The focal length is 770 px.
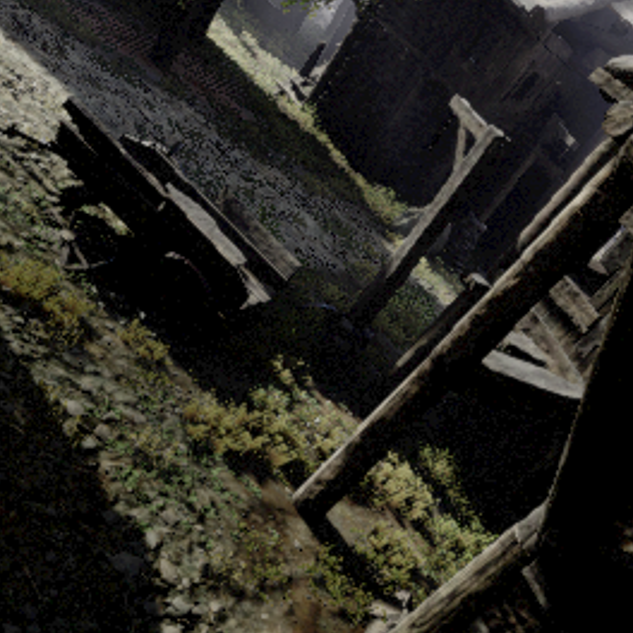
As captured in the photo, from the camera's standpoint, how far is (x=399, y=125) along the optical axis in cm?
2547

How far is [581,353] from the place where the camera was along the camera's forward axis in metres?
9.31

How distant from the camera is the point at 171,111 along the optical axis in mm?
18168

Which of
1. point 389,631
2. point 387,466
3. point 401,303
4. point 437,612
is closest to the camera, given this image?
point 437,612

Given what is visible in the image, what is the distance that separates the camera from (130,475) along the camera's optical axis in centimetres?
735

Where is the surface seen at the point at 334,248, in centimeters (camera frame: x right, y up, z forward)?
(47, 145, 1798)

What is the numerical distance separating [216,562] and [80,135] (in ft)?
19.1

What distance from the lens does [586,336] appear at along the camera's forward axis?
9344mm

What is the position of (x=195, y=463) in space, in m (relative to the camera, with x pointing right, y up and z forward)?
(-1.27, -1.60, 8.20)

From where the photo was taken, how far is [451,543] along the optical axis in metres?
10.4

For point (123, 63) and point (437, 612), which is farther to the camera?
point (123, 63)

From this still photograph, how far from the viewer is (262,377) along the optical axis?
10.8 m

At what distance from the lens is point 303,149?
23485 mm

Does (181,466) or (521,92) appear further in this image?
(521,92)

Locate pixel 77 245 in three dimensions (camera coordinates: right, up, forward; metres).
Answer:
(-2.90, 0.79, 10.12)

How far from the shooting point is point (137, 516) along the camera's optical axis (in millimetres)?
6969

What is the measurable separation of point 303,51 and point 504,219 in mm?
13663

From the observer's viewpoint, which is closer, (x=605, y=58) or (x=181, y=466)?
(x=181, y=466)

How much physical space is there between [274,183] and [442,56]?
8.55 metres

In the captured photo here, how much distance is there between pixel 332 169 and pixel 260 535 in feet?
53.6

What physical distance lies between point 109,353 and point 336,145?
60.7 feet

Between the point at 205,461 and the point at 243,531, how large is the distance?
0.94 meters

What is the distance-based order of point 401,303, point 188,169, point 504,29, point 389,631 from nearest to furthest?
point 389,631 < point 188,169 < point 401,303 < point 504,29
